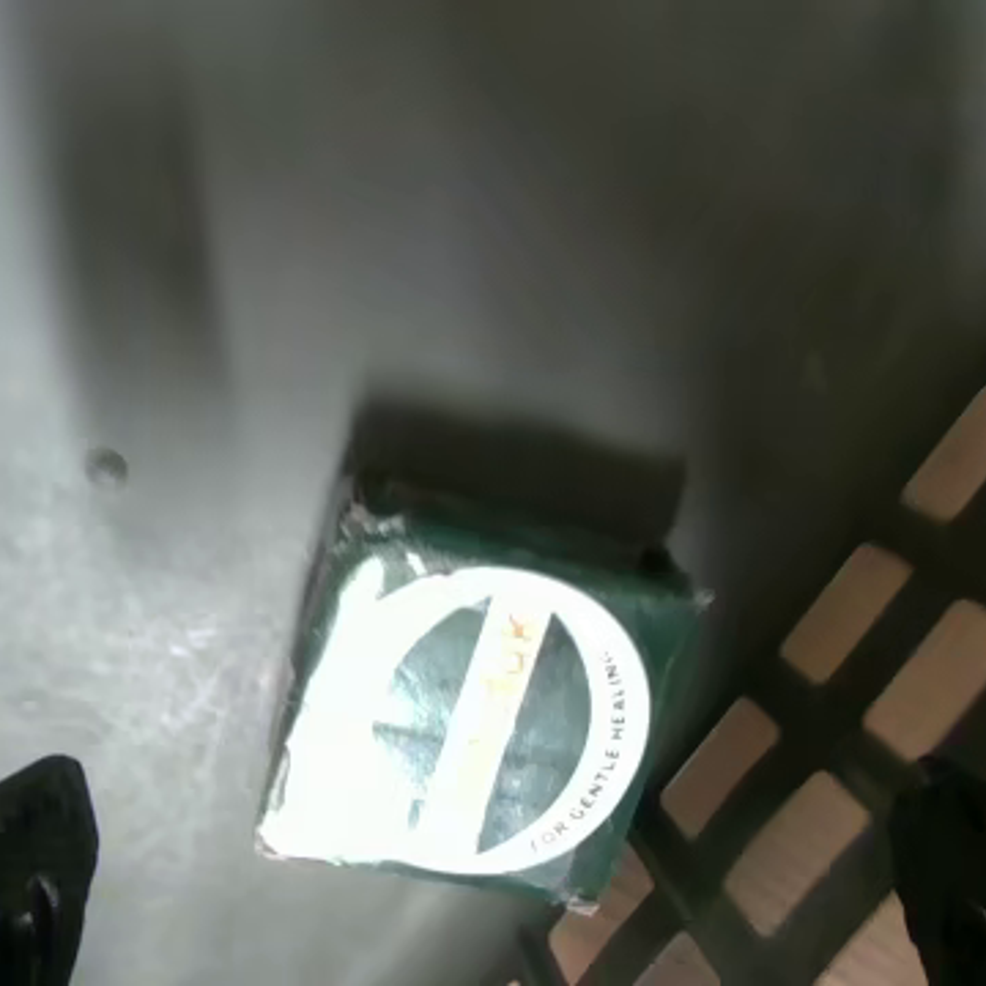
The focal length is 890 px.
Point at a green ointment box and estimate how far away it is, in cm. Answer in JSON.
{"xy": [499, 628], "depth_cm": 14.6}
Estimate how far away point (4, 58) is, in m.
0.130
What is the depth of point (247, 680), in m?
0.165
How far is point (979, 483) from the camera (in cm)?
15.8
